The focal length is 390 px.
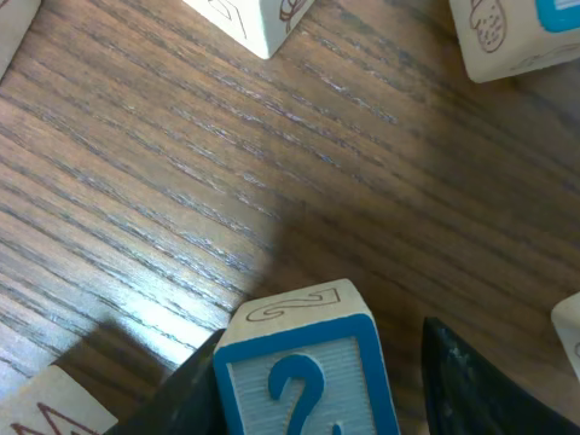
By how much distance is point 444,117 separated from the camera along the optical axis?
9.6 cm

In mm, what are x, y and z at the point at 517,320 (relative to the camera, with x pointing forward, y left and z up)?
(98, -59, -27)

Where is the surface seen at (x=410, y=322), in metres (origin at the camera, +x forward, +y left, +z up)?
(0.098, -0.031, -0.027)

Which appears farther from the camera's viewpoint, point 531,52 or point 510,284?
point 510,284

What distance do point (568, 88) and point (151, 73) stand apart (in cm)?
10.6

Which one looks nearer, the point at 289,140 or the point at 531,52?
the point at 531,52

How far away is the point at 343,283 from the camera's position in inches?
3.67

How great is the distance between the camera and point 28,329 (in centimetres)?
10.1

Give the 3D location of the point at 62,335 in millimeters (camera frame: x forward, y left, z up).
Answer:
(101, 56, -29)

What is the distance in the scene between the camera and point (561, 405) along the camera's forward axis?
9.8 centimetres

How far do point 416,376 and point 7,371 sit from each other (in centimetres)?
10.2

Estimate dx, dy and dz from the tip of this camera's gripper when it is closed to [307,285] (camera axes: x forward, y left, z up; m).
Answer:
(0.004, 0.002, 0.017)

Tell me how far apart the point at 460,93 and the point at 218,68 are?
6.1cm

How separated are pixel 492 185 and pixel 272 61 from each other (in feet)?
0.21

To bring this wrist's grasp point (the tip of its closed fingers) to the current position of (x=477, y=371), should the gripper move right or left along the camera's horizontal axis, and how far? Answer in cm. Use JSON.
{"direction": "right", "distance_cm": 2.6}

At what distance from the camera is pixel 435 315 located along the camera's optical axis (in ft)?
0.32

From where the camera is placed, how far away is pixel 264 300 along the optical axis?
9.6cm

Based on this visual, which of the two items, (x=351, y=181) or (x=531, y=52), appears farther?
(x=351, y=181)

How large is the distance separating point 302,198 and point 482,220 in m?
0.05

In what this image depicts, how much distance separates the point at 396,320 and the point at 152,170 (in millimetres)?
72

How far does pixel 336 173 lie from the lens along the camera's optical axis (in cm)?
9.8

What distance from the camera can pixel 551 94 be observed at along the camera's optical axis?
96mm

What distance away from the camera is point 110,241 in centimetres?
10.0

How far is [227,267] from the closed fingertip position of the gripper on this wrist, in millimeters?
31
